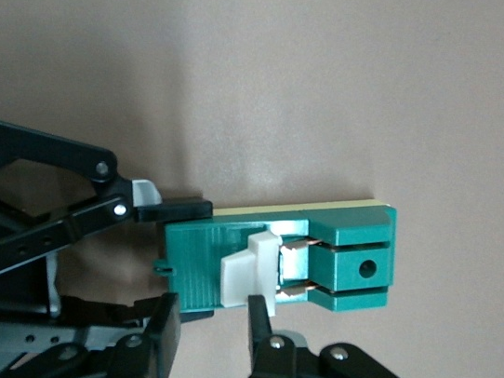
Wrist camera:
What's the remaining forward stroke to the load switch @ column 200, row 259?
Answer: 0.3 inches more.
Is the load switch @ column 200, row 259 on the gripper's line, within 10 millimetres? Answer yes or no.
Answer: No
